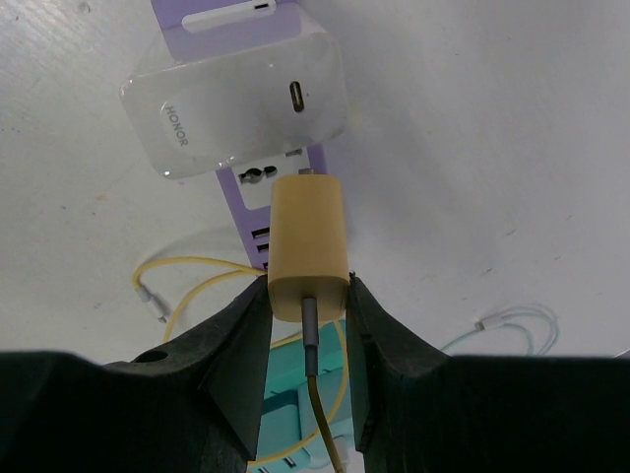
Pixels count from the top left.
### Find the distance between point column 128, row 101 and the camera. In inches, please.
3.6 inches

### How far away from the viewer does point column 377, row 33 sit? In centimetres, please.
17.3 centimetres

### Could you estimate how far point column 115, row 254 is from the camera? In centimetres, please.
21.6 centimetres

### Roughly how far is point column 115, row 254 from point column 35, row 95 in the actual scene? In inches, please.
3.5 inches

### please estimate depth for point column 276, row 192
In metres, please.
0.142 metres

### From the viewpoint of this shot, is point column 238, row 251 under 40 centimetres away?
yes

